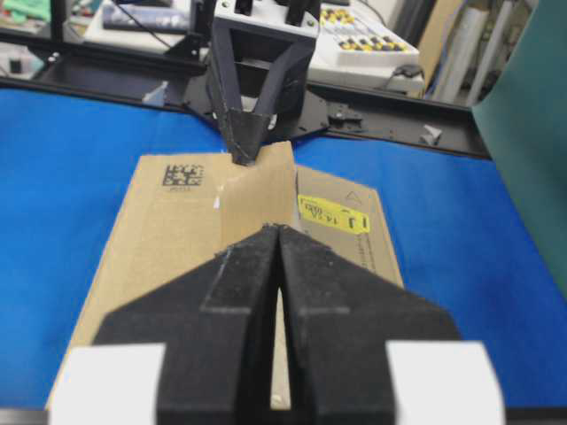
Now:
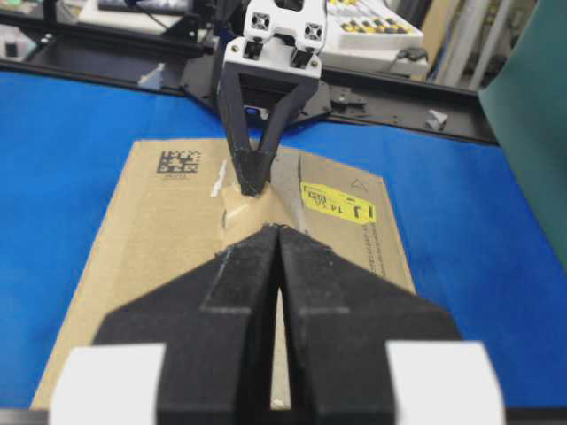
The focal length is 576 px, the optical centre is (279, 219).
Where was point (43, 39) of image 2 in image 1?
[51, 58]
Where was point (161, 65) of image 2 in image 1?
[165, 82]
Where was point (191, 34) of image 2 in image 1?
[194, 52]
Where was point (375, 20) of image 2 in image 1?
[372, 38]
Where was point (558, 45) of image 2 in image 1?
[546, 63]
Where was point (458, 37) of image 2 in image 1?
[455, 53]
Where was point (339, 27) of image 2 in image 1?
[337, 44]
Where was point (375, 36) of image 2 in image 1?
[372, 54]
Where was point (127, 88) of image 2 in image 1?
[132, 105]
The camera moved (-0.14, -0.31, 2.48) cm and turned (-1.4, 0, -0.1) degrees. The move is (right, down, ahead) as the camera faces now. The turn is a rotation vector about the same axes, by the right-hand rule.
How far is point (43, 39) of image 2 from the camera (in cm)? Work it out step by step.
In image 1: (51, 58)
Lens distortion: small
With the camera's turn undone = (51, 58) rotated by (1.4, 0, 0.1) degrees = (50, 42)
Parallax in x = 50 − 43 = 7 px, too small to triangulate
Depth ≈ 85.2 cm
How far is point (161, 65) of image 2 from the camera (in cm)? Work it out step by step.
In image 1: (165, 82)
Lens distortion: small
With the camera's turn undone = (165, 82) rotated by (1.4, 0, 0.1) degrees = (165, 67)
Parallax in x = 165 − 161 = 4 px, too small to triangulate
Depth ≈ 80.5 cm
